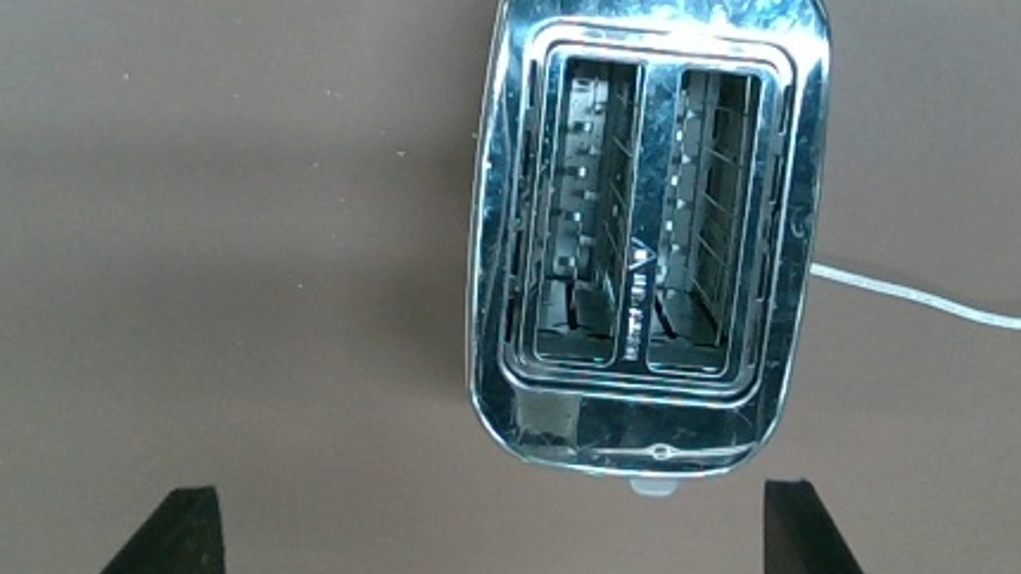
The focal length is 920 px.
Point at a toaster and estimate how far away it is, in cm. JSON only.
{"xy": [649, 236], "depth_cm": 41.5}
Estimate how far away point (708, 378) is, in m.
0.425
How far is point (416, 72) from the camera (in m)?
0.582
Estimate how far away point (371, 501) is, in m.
0.616
